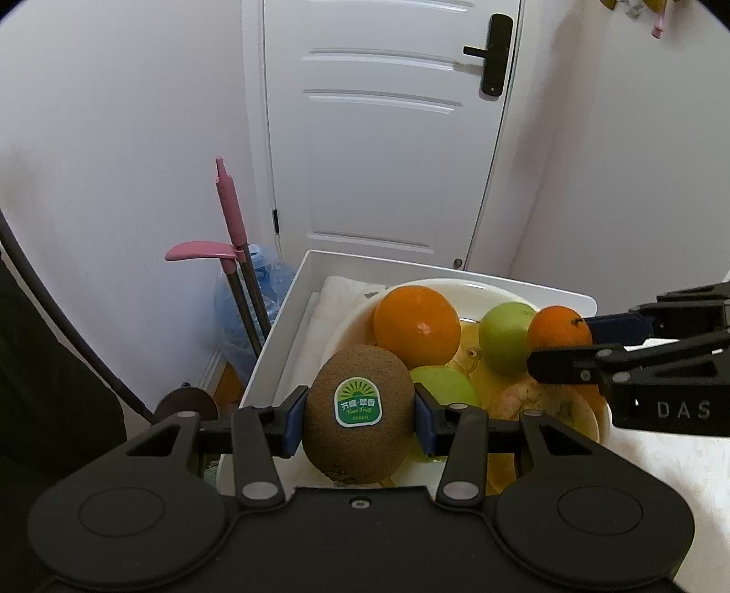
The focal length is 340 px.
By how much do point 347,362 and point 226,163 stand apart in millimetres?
1007

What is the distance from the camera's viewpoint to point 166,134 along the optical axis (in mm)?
611

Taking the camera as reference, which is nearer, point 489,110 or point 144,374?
point 144,374

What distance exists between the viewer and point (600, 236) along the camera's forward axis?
2.124 feet

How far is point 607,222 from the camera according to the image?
61.3 cm

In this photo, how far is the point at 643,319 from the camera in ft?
0.436

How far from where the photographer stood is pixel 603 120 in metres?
0.578

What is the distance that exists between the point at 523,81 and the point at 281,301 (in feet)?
3.121

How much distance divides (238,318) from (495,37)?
107.1 cm

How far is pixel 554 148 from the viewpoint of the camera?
881 millimetres

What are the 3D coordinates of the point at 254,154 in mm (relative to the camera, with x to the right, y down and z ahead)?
(-377, -565, 1067)

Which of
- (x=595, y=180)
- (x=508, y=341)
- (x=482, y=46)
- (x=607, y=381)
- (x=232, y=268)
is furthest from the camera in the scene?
(x=482, y=46)

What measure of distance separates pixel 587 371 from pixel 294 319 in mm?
194

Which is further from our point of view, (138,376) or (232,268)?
(138,376)

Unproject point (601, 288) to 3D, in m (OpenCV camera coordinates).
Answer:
(0.550, -0.060, 0.640)

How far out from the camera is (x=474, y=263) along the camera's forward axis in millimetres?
1304

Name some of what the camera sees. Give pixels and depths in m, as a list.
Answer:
- mandarin (559, 326): 0.154 m
- cloth (338, 297): 0.278 m
- white bowl (479, 286): 0.264 m
- pink-handled mop (231, 215): 0.367 m
- white door (388, 137): 0.993 m
- brown kiwi (358, 413): 0.124 m

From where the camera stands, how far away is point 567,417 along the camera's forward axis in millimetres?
147
